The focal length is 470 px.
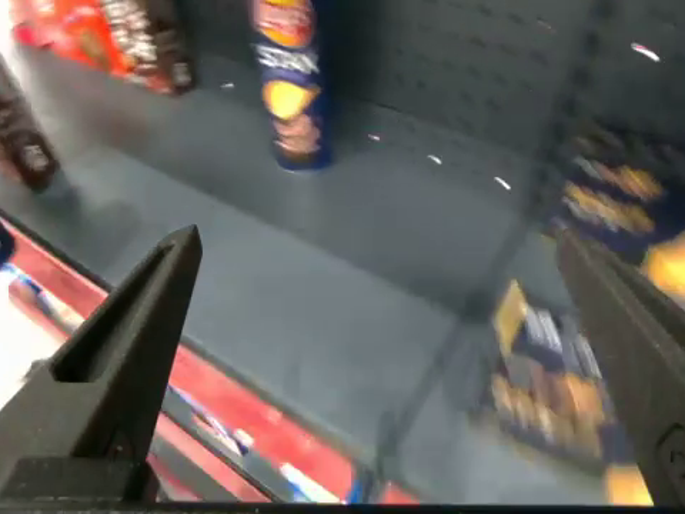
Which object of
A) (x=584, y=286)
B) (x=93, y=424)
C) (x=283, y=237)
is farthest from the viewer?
(x=283, y=237)

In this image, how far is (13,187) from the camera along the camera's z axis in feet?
1.55

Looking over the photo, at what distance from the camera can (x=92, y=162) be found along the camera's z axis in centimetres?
49.9

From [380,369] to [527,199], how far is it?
0.764ft

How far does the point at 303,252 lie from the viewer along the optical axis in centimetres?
42.0

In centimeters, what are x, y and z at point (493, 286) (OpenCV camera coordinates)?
(12.8, 2.5, 39.4)

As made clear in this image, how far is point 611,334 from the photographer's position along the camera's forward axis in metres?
0.10

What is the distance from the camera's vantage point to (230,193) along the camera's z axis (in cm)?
46.9

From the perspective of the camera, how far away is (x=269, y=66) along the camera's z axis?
0.42 metres

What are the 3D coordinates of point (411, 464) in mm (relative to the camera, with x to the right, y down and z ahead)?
(44, 132, 295)

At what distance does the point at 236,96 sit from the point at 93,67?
9.16 inches

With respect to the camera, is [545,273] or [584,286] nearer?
[584,286]

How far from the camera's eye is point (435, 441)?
30.6 cm

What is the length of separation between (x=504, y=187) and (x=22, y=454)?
18.16 inches

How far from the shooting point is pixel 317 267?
0.41 metres

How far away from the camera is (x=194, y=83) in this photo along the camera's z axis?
0.61 m

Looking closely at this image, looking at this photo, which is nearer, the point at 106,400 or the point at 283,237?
the point at 106,400

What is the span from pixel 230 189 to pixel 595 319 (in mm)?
416

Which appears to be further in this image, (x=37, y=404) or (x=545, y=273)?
(x=545, y=273)

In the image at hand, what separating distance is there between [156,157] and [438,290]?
33.2cm

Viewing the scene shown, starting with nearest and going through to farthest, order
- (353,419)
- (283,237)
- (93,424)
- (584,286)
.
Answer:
(93,424)
(584,286)
(353,419)
(283,237)

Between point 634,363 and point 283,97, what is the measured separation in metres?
0.41

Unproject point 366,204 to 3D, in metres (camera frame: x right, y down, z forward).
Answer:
(0.024, -0.052, 0.461)
